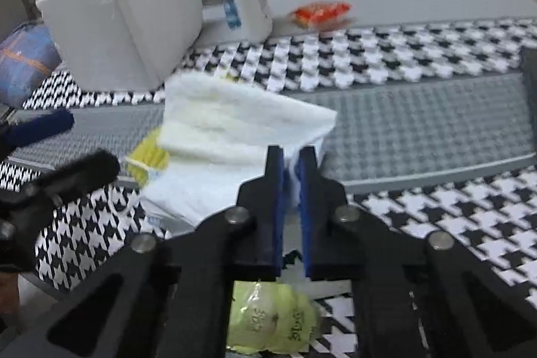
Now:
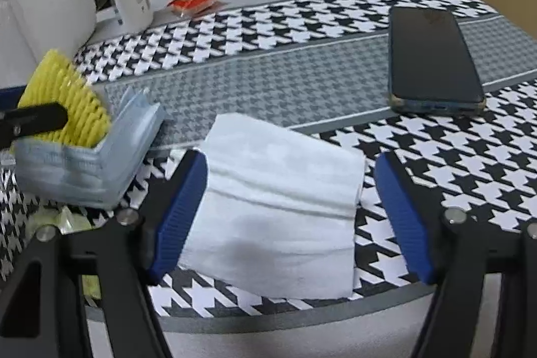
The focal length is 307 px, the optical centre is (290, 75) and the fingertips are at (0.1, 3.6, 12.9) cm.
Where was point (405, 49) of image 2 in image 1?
out of view
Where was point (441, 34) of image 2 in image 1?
out of view
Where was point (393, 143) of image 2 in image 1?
out of view
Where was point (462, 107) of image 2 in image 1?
out of view
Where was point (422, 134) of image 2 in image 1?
out of view
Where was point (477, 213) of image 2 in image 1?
out of view
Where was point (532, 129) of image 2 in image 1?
out of view
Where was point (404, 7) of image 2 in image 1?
[530, 48]
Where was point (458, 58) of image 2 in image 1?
out of view
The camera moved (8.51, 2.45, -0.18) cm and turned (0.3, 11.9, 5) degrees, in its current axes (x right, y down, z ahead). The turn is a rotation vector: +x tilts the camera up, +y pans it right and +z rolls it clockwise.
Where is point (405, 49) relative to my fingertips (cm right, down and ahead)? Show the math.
Same point in image 1: out of view, so can't triangulate
Depth by eye ≈ 25.2 cm
Right of the camera ≈ 10.0 cm
Down from the camera ≈ -2.2 cm
Offset = (right, down, depth) - fingertips = (10.0, -2.2, 25.2) - (0.1, 3.6, 12.9) = (9.9, -5.8, 12.3) cm
Between the fingers? no
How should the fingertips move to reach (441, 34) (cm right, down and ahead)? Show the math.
Same point in image 1: out of view, so can't triangulate
Depth by eye ≈ 26.6 cm
Right of the camera ≈ 14.5 cm
Down from the camera ≈ -3.9 cm
Offset = (right, down, depth) - fingertips = (14.5, -3.9, 26.6) - (0.1, 3.6, 12.9) = (14.4, -7.5, 13.7) cm
Between the fingers? no
